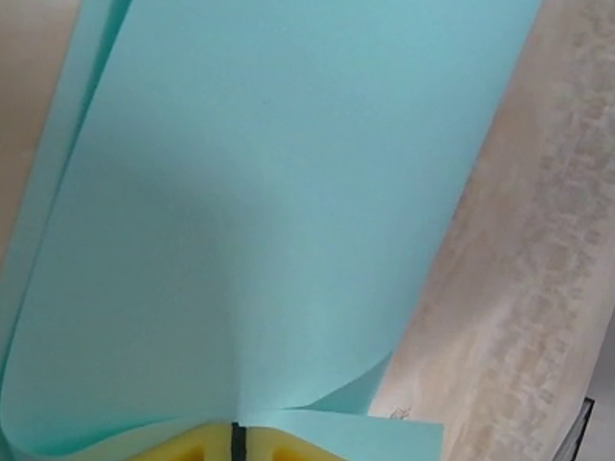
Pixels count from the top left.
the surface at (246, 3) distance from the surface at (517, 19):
0.09 metres
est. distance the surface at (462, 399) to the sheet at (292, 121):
0.16 metres
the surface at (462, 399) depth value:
0.21 metres
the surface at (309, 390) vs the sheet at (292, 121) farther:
The surface at (309, 390)
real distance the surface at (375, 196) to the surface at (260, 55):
0.04 metres
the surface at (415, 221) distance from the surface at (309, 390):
0.04 metres
